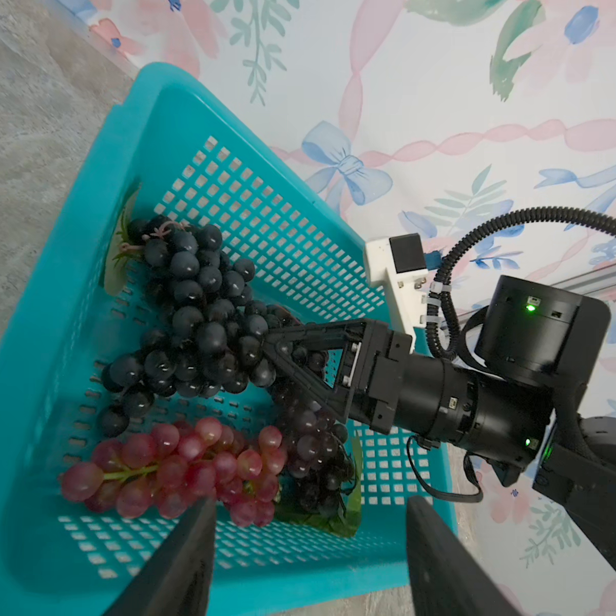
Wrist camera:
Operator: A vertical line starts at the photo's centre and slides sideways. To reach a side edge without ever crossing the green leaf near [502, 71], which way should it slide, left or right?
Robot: left
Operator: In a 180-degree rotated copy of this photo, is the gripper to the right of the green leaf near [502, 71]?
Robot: yes
